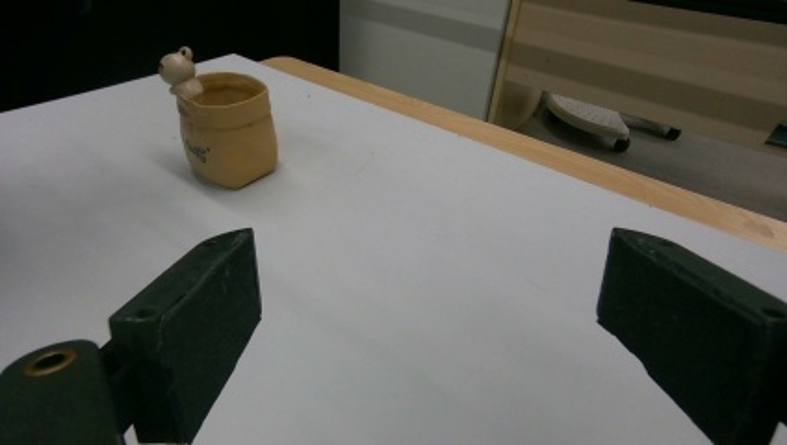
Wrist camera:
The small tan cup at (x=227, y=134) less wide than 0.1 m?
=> Yes.
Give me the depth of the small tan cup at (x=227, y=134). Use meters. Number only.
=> 0.318
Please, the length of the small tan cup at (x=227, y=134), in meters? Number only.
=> 0.106
